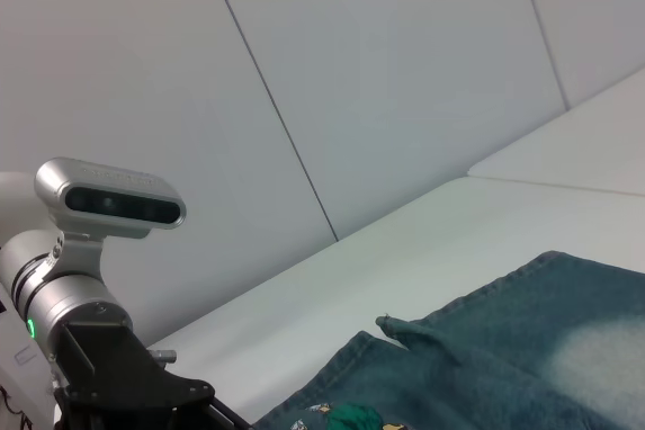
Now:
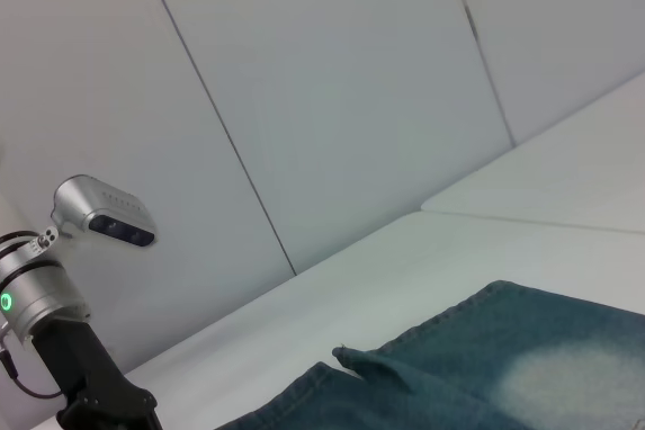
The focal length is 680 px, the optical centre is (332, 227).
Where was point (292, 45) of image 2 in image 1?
[337, 3]
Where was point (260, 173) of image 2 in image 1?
[303, 137]
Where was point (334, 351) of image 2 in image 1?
[378, 320]
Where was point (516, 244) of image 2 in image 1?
[569, 213]
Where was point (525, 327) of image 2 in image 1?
[579, 300]
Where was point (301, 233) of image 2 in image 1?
[343, 198]
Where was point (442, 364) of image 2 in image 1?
[490, 336]
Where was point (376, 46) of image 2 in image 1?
[424, 4]
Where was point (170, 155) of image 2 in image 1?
[212, 118]
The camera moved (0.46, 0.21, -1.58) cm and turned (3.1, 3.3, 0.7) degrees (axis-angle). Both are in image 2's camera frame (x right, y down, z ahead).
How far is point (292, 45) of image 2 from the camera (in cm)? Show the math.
Same point in image 1: (337, 3)
Lens distortion: small
Corrected for the turn = (337, 3) rotated by (-3.1, -3.3, -0.7) degrees = (296, 43)
Parallax in x = 296 - 292 = 4 px, too small to triangulate
Depth by eye ≈ 89.1 cm
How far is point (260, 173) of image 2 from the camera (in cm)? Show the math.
Same point in image 1: (303, 137)
Lens distortion: small
Corrected for the turn = (303, 137) rotated by (-3.1, -3.3, -0.7) degrees = (263, 175)
Parallax in x = 263 - 260 = 3 px, too small to triangulate
Depth by eye ≈ 90.1 cm
